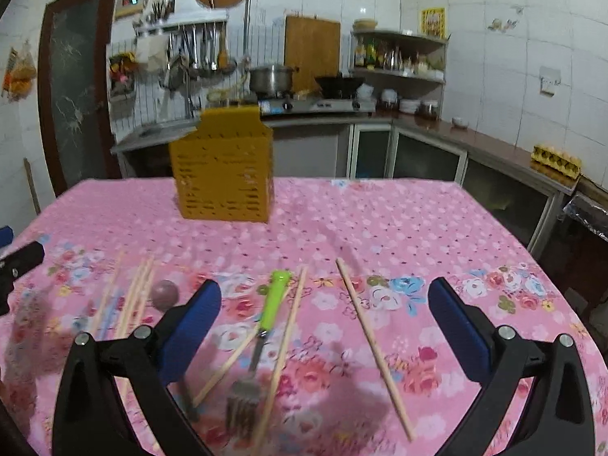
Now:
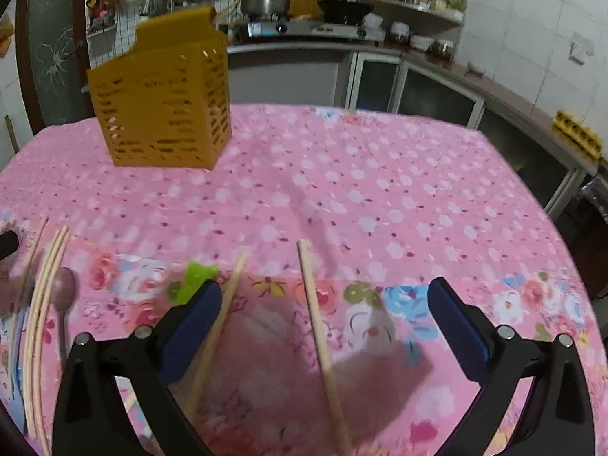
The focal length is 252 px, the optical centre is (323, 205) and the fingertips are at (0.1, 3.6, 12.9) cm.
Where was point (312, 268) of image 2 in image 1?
[347, 272]
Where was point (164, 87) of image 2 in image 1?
[238, 164]
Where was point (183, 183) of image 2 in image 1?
[250, 231]
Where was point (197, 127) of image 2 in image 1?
[260, 194]
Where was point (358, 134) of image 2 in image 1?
[363, 197]
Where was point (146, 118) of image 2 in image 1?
[220, 184]
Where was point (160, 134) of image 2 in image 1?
[230, 197]
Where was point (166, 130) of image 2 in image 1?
[235, 194]
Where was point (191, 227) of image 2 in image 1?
[265, 256]
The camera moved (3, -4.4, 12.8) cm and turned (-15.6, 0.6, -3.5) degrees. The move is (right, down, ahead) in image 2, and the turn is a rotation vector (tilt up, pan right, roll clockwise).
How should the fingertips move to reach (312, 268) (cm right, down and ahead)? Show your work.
In image 1: (347, 272)
Lens distortion: small
Without the rotation = (347, 272) rotated by (15.6, -0.6, 3.5) degrees = (342, 203)
Parallax in y = 203 - 268 = -65 px
Pixels from centre = 203 - 205 = -2 px
Depth = (focal length * move down - pixels from centre * move ahead) / parallax = (252 * (-4.4) - (-2) * 12.8) / (-65) = (-1108.8 - (-25.6)) / (-65) = -1083.2 / (-65) = 16.7 cm
Right of the camera = (x - centre x) * depth / focal length = (312 - 323) * 16.7 / 252 = -0.7 cm
Down from the camera = (y - centre y) * depth / focal length = (268 - 205) * 16.7 / 252 = 4.2 cm
From the fingertips = (right, down, depth) - fingertips = (-0.7, 4.2, 16.7) - (0.1, 3.6, 12.9) = (-0.8, 0.6, 3.8) cm
If I closed now, would that point be between the fingertips? no
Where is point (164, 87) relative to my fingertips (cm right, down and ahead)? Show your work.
In image 1: (238, 164)
Lens distortion: too large to triangulate
Estimated depth: about 17.8 cm
Right of the camera: about -14.5 cm
Down from the camera: about -10.9 cm
From the fingertips = (right, down, depth) - fingertips = (-14.5, -10.9, 17.8) - (0.1, 3.6, 12.9) = (-14.6, -14.5, 4.9) cm
If I closed now, would that point be between the fingertips? no
